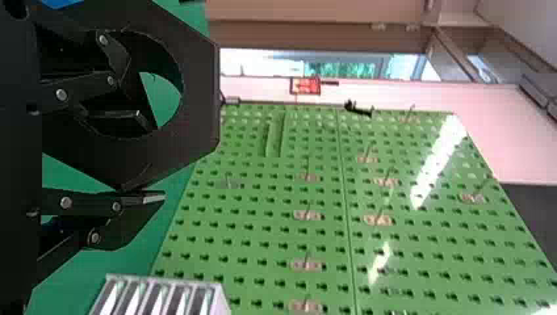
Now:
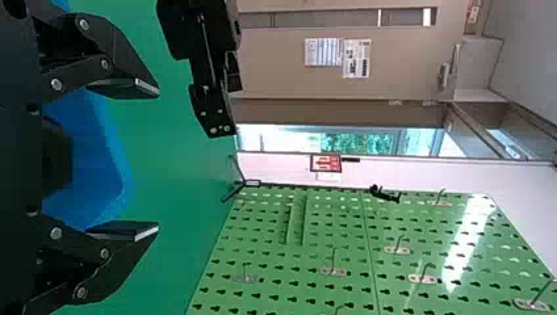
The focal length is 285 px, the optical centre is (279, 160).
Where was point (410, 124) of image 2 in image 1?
[393, 49]
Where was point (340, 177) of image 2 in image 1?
[319, 100]
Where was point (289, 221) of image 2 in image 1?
[268, 136]
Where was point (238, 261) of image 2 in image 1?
[220, 171]
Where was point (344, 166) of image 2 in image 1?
[323, 88]
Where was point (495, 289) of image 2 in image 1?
[446, 188]
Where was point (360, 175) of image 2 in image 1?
[338, 97]
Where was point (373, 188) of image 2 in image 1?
[348, 104]
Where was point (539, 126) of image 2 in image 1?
[515, 51]
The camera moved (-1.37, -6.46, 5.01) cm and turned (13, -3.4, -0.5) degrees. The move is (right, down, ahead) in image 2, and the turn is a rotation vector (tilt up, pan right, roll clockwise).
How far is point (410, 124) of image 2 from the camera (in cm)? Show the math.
Same point in image 1: (393, 49)
Lens distortion: small
Without the rotation = (393, 49) rotated by (-13, 3.4, 0.5) degrees = (406, 118)
Disparity in y = 118 - 124 = -6 px, too small to triangulate
Depth ≈ 255.1 cm
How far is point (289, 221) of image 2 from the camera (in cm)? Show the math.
Same point in image 1: (268, 136)
Lens distortion: small
Without the rotation = (268, 136) rotated by (-13, 3.4, 0.5) degrees = (285, 201)
Disparity in y = 201 - 221 = -20 px
Pixels from centre = 201 - 160 = 41 px
Depth = (focal length × move down - pixels from centre × move ahead) / disparity = (285 × (-6.46) - 41 × 5.01) / (-20) = (-1841.1 - 205.41) / (-20) = -2046.51 / (-20) = 102.3 cm
